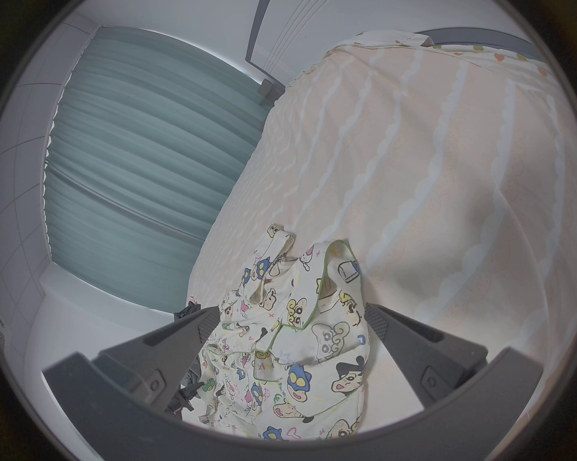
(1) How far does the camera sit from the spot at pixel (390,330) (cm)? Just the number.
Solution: 5.9
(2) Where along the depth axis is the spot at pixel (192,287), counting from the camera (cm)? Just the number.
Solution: 110.5
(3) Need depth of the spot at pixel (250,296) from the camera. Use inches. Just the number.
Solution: 10.6
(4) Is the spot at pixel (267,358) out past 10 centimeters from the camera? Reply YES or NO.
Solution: YES
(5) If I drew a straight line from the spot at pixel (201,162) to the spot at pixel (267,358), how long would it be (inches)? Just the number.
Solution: 62.5
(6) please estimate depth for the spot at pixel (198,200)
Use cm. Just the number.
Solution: 145.0
